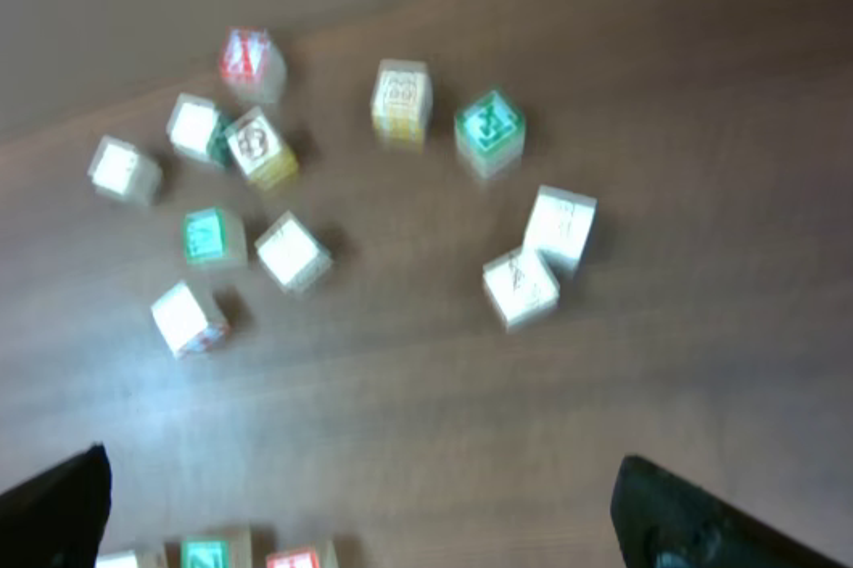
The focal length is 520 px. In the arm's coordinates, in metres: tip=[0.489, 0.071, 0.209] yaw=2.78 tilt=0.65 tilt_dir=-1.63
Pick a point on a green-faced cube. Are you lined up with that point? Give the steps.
Green-faced cube: pixel (490, 121)
Going straight down, the gripper lands at: (447, 417)
Error right in the picture ≈ 0.031 m
Error up in the picture ≈ 0.168 m
Picture right, in the arm's axes = (cos(yaw), sin(yaw)) = (cos(2.78), sin(2.78)) = (-0.935, 0.354)
Picture up, in the arm's axes = (-sin(yaw), cos(yaw)) = (-0.354, -0.935)
Move = error right · picture right + error up · picture up = 0.031 · (-0.935, 0.354) + 0.168 · (-0.354, -0.935) = (-0.088, -0.146) m
New position = tip + move = (0.489, 0.071) + (-0.088, -0.146) = (0.401, -0.075) m
Distance to move = √((-0.088)² + (-0.146)²) = 0.170 m
Lined up (within 0.02 m)? 0.170 ≥ 0.02, so no
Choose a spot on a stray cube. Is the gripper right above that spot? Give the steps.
Stray cube: pixel (126, 174)
Going straight down, the gripper lands at: (447, 417)
Error right in the picture ≈ -0.212 m
Error up in the picture ≈ 0.159 m
Picture right, in the arm's axes = (cos(yaw), sin(yaw)) = (cos(2.78), sin(2.78)) = (-0.935, 0.354)
Picture up, in the arm's axes = (-sin(yaw), cos(yaw)) = (-0.354, -0.935)
Move = error right · picture right + error up · picture up = -0.212 · (-0.935, 0.354) + 0.159 · (-0.354, -0.935) = (0.142, -0.224) m
New position = tip + move = (0.489, 0.071) + (0.142, -0.224) = (0.631, -0.153) m
Distance to move = √(0.142² + (-0.224)²) = 0.265 m
Lined up (within 0.02 m)? 0.265 ≥ 0.02, so no
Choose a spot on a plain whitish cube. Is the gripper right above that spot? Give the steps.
Plain whitish cube: pixel (565, 209)
Going straight down, the gripper lands at: (447, 417)
Error right in the picture ≈ 0.068 m
Error up in the picture ≈ 0.111 m
Picture right, in the arm's axes = (cos(yaw), sin(yaw)) = (cos(2.78), sin(2.78)) = (-0.935, 0.354)
Picture up, in the arm's axes = (-sin(yaw), cos(yaw)) = (-0.354, -0.935)
Move = error right · picture right + error up · picture up = 0.068 · (-0.935, 0.354) + 0.111 · (-0.354, -0.935) = (-0.103, -0.080) m
New position = tip + move = (0.489, 0.071) + (-0.103, -0.080) = (0.386, -0.009) m
Distance to move = √((-0.103)² + (-0.080)²) = 0.130 m
Lined up (within 0.02 m)? 0.130 ≥ 0.02, so no
